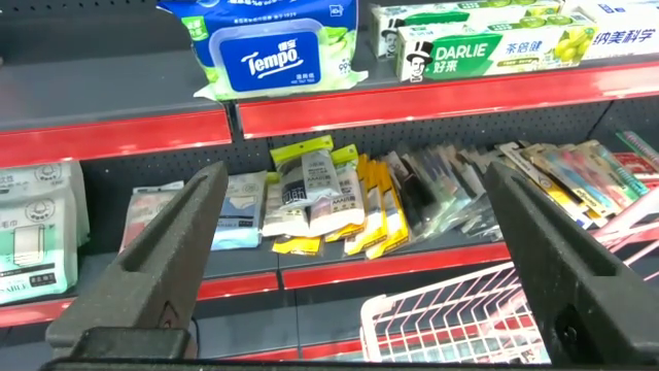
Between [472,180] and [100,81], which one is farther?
[472,180]

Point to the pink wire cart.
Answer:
[453, 319]

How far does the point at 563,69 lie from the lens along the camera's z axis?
0.411 m

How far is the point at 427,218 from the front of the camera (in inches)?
28.05

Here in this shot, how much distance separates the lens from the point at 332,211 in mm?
714

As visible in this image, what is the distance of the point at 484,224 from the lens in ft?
2.298

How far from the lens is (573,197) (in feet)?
2.443

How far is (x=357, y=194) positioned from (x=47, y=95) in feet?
1.733

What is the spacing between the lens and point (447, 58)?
0.380m

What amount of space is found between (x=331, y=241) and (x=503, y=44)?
1.601 feet

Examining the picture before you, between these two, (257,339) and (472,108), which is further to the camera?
(257,339)

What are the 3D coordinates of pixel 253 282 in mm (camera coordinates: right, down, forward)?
(-146, 200, 714)

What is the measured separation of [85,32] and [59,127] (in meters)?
0.240

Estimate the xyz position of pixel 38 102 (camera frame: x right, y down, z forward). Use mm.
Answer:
(-340, -101, 411)

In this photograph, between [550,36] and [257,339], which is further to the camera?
[257,339]

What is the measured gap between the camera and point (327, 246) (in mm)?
730

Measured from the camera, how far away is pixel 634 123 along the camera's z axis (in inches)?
34.14
